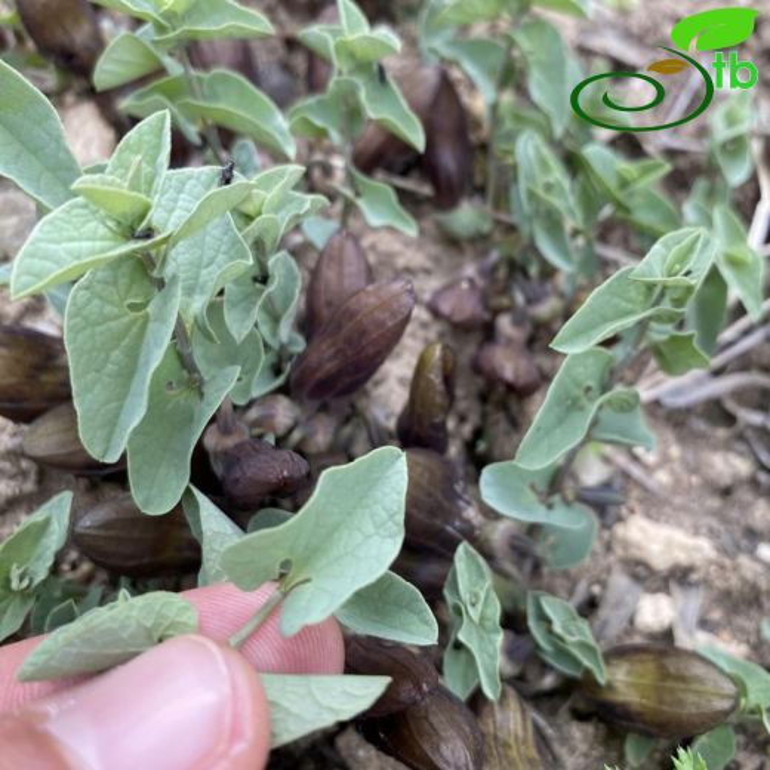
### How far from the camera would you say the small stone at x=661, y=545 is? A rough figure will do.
245 millimeters

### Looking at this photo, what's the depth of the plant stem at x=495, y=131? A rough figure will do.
260 millimeters

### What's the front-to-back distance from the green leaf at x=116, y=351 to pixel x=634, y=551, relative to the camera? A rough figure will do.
59 millimeters

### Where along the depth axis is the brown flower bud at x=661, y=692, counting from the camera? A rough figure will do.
217 millimeters

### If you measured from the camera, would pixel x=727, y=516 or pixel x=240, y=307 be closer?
pixel x=240, y=307

